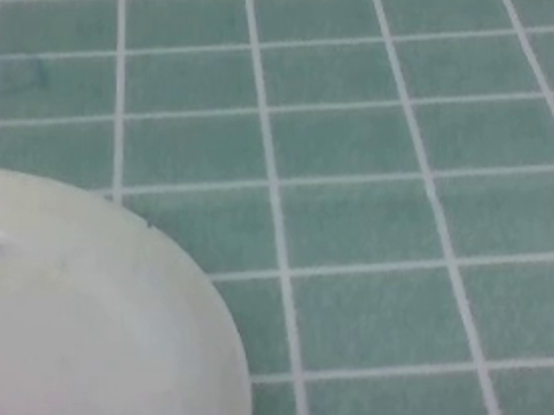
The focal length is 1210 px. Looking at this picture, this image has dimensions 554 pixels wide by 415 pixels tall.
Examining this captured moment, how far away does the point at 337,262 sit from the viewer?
0.354m

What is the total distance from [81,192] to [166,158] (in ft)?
0.139

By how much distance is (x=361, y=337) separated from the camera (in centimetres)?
33.3

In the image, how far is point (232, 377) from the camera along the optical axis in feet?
1.009

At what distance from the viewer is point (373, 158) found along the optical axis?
1.276 feet

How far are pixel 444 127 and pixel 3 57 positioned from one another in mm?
155

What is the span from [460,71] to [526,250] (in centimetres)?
8.8

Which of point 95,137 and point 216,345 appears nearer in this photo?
point 216,345

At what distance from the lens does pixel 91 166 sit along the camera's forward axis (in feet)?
1.257

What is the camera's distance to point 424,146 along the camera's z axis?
394 millimetres

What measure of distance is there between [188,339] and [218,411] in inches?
1.02

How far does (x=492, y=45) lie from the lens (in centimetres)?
43.5

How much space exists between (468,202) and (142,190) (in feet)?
0.330

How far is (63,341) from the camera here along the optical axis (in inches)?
12.85

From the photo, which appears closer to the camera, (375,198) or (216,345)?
(216,345)

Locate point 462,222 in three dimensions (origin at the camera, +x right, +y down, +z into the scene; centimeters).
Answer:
(5.6, 0.5, 36.8)

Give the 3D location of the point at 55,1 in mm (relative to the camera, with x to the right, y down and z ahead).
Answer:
(-82, -77, 450)

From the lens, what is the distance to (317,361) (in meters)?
0.326

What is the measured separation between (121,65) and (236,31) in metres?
0.045

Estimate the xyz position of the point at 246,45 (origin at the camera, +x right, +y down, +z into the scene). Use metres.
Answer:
(-0.011, -0.058, 0.432)

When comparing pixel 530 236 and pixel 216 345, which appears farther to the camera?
pixel 530 236
